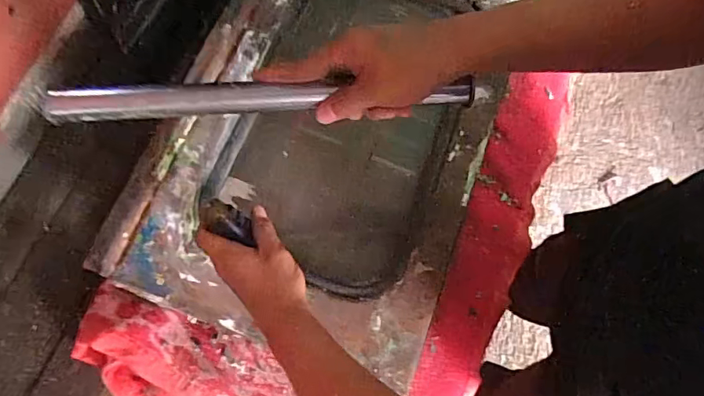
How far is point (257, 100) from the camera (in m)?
0.390
